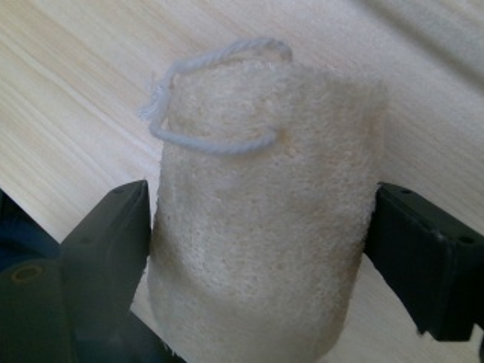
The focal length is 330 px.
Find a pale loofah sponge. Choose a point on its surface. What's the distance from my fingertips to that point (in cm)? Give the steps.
Where the fingertips would meet: at (253, 200), depth ≈ 11.2 cm
Pale loofah sponge: at (262, 215), depth ≈ 7.2 cm
Forward = object depth - fingertip depth = 7.2 - 11.2 = -4.0 cm
Right of the fingertips ≈ -0.1 cm
Down from the fingertips ≈ 0.1 cm
Distance = sqrt(forward^2 + right^2 + down^2) = sqrt((-4.0)^2 + (-0.1)^2 + 0.1^2) = 4.0 cm
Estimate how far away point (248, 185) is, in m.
0.071
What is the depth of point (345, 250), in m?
0.079
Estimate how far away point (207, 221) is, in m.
0.075
